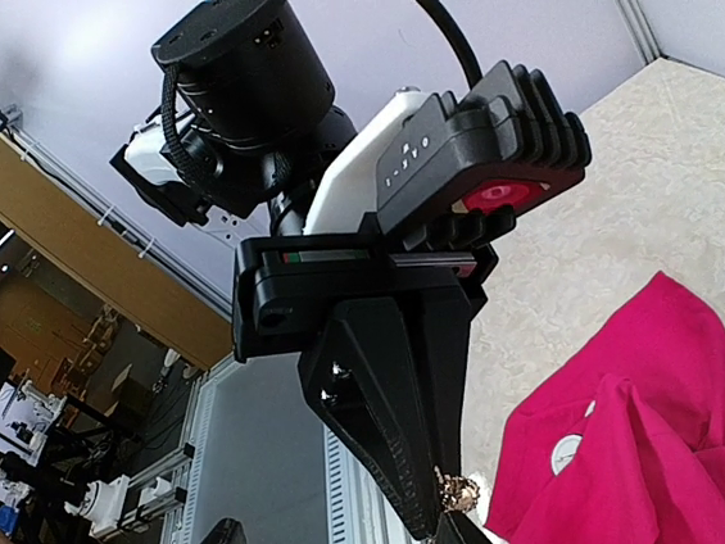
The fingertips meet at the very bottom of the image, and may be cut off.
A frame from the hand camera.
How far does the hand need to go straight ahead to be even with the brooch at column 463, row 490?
About 28 millimeters, forward only.
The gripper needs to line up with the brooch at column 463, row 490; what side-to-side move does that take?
I'd say 41 millimeters right.
